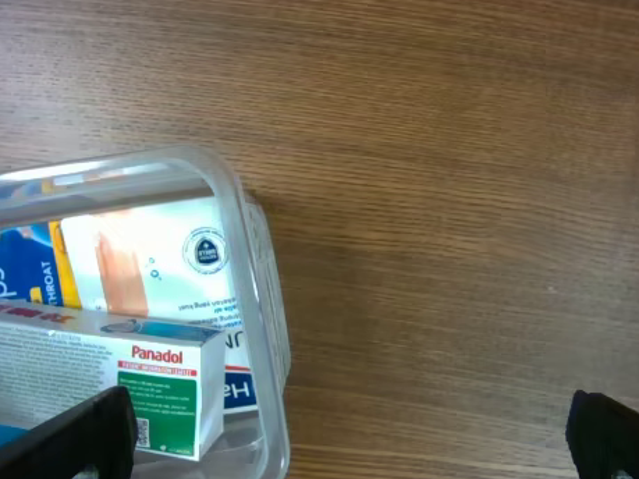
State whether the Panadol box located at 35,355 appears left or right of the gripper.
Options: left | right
left
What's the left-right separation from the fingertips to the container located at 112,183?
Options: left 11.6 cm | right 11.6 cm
left 11.6 cm
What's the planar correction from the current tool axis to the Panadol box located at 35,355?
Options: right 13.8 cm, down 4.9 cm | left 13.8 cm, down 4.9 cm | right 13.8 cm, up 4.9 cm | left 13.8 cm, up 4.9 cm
left 13.8 cm, down 4.9 cm
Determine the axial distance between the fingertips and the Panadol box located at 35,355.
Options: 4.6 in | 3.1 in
3.1 in
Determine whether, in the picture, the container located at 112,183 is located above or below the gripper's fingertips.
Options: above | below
above
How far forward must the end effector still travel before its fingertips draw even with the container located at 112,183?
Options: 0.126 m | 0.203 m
0.126 m
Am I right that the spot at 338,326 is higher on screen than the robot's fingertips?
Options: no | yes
yes
